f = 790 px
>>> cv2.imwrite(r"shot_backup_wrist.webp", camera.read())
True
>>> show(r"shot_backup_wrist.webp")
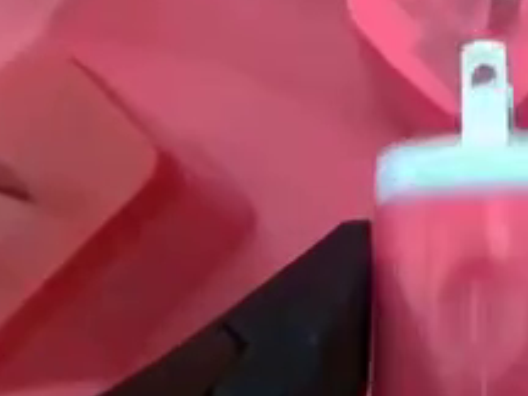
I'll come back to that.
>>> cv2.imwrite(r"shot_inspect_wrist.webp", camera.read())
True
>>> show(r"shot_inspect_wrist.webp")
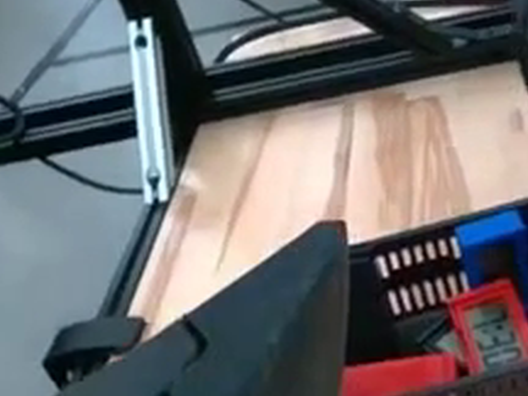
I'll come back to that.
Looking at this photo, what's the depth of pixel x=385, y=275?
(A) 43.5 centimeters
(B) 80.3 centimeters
A

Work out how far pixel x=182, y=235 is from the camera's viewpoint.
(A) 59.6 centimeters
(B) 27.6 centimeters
A

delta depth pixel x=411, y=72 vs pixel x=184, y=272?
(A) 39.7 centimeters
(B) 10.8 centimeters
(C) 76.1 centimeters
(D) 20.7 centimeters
B

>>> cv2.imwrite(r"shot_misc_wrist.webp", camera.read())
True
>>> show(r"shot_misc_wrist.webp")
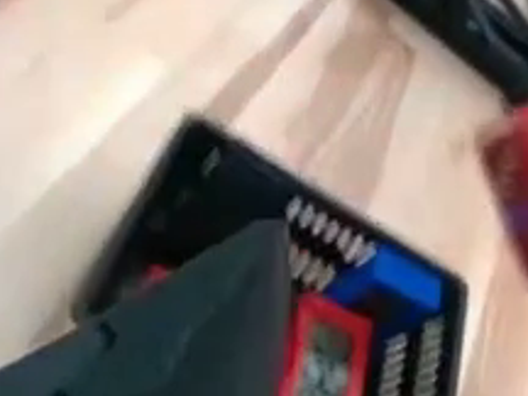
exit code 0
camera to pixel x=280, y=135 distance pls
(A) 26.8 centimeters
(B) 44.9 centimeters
B

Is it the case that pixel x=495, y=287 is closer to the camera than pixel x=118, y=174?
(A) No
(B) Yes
A

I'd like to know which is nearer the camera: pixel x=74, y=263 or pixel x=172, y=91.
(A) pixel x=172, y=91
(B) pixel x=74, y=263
B

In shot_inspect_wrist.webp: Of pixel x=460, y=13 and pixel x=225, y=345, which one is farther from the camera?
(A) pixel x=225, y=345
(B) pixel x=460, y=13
B

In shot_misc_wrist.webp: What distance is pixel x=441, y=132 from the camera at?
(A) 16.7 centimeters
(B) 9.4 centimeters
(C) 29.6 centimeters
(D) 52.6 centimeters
D

